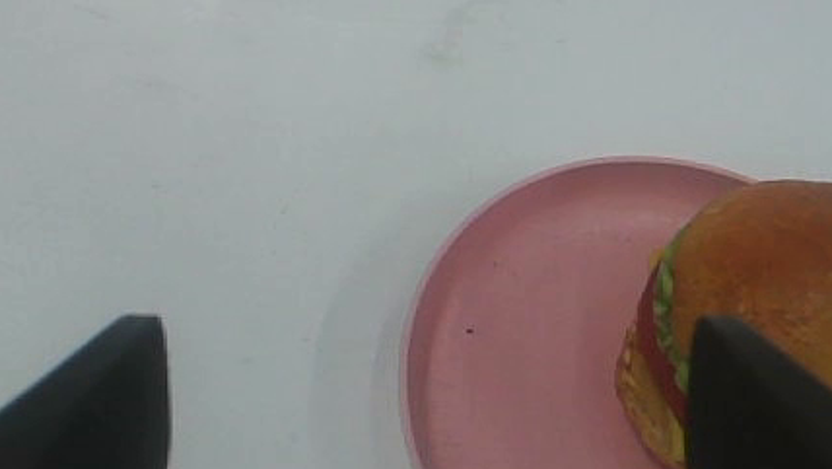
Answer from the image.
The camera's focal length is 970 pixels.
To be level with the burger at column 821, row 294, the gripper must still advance 0.162 m.
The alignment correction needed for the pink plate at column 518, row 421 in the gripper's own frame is 0.037 m to the right and 0.161 m down.
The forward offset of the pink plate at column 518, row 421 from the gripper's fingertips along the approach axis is 0.202 m.
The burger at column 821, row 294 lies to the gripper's right.
